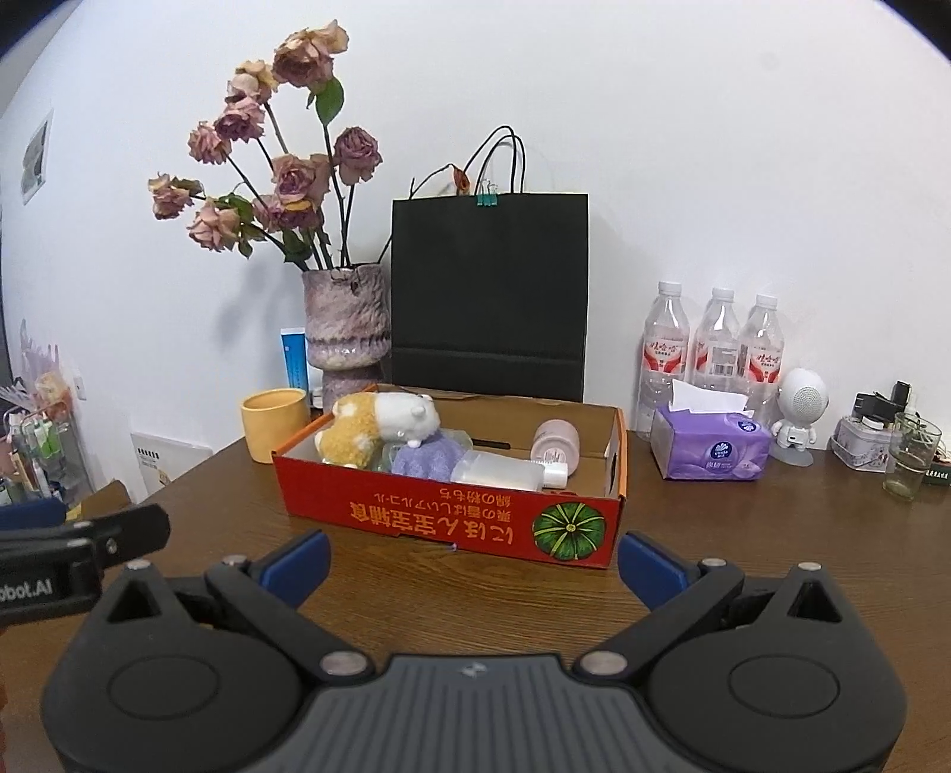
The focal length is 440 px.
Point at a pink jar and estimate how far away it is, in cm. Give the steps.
Pixel: (556, 440)
Opposite edges: (535, 434), (579, 453)
Size in the image = √((579 − 535)² + (453 − 434)²) = 48 px
Actual size ≈ 5.4 cm
Distance = focal length × actual size / size in the image = 440 × 5.4 / 48 = 49.5 cm
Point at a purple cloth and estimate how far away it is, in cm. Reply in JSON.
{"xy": [425, 459], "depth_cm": 46.5}
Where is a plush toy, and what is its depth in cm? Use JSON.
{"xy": [381, 426], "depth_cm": 47.3}
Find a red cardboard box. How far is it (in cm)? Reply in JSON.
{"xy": [458, 516], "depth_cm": 37.0}
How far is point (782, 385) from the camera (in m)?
0.521
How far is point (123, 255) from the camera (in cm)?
84.1
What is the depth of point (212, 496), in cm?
46.5
